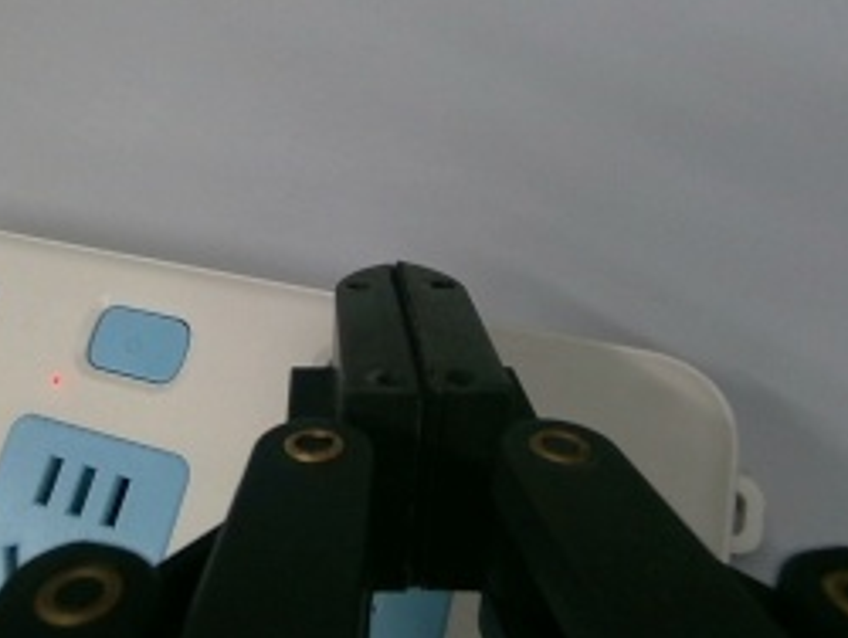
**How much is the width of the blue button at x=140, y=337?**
1.0 cm

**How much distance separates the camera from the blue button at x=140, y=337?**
12.3 cm

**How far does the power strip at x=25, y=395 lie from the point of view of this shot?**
12.4 cm

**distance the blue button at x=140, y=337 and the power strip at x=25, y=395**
2.2 cm

